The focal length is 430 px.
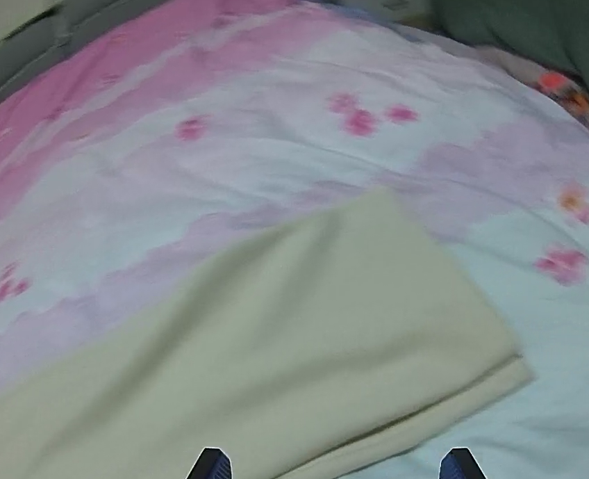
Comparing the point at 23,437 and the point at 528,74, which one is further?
the point at 528,74

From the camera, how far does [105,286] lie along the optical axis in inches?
19.15

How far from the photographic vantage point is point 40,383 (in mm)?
422

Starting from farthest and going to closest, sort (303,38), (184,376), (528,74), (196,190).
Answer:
(528,74)
(303,38)
(196,190)
(184,376)

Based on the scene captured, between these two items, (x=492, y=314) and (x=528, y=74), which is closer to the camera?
(x=492, y=314)

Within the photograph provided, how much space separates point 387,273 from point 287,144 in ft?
0.764

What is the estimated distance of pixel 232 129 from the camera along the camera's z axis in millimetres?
598

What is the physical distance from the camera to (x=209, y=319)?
0.406m

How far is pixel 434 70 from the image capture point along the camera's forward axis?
54.3 cm

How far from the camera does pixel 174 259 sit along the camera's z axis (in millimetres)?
467

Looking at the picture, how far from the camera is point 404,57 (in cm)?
59.0

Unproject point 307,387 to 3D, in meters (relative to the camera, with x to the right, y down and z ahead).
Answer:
(0.010, 0.119, 0.331)

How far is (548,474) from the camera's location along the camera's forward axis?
0.221m

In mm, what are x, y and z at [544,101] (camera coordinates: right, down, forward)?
(324, -206, 489)

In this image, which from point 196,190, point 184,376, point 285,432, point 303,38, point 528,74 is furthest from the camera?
point 528,74

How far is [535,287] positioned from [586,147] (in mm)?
216

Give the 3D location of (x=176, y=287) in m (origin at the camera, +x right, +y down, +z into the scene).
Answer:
(-0.126, 0.047, 0.443)

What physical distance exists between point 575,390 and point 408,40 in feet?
2.067

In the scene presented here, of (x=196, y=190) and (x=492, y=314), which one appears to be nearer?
(x=492, y=314)

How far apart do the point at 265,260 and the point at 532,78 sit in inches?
52.09

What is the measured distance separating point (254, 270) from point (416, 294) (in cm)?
16.2

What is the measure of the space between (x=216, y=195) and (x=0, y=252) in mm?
465

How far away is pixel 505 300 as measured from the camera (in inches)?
12.64
